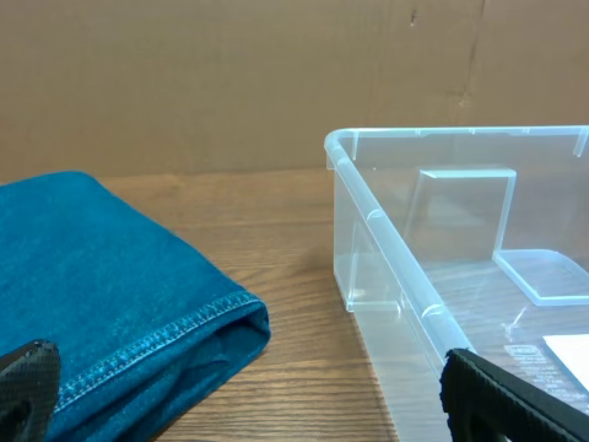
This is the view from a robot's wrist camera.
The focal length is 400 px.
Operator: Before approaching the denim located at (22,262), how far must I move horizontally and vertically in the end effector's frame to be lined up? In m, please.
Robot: left: 0.172 meters, down: 0.088 meters
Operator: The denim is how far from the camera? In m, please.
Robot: 0.301 meters
